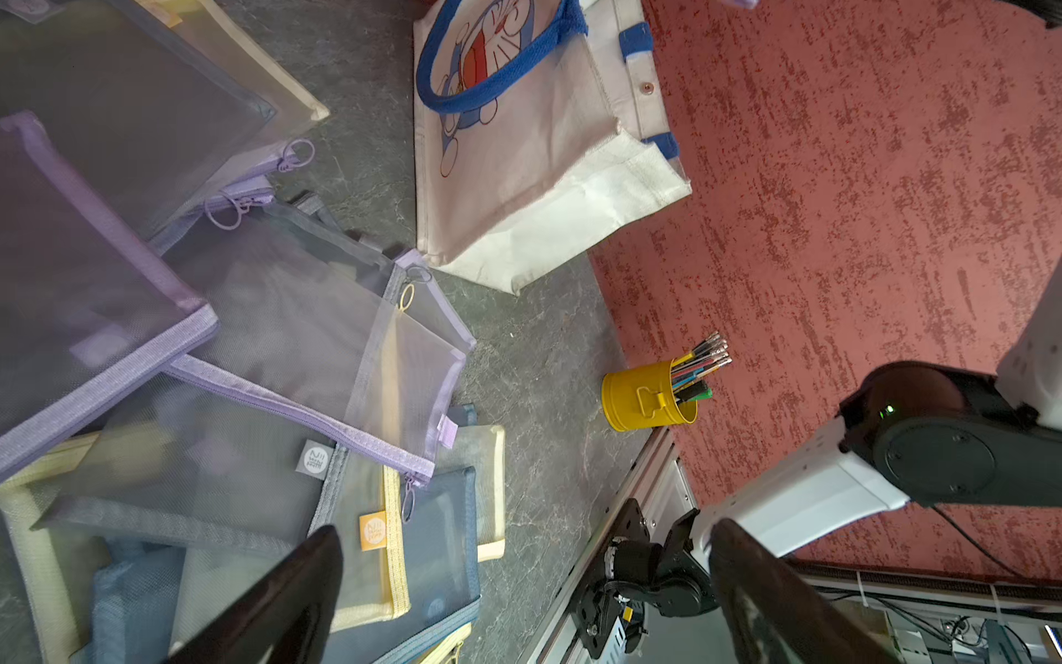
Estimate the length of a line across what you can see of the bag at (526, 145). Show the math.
Physical size ≈ 29.0 cm
Opposite edges: (415, 147), (676, 143)
Size in pixels = sqrt((676 - 415)^2 + (147 - 143)^2) = 261 px
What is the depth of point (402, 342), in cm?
32.9
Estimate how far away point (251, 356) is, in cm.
25.4
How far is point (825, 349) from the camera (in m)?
0.57
